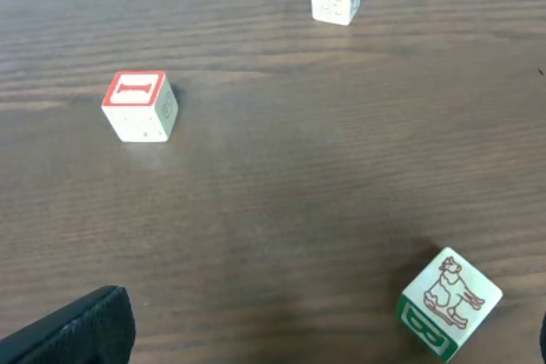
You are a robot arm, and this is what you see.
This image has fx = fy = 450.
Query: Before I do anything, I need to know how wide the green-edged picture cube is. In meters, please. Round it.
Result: Roughly 0.03 m
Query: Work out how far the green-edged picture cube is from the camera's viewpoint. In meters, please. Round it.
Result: Roughly 0.18 m
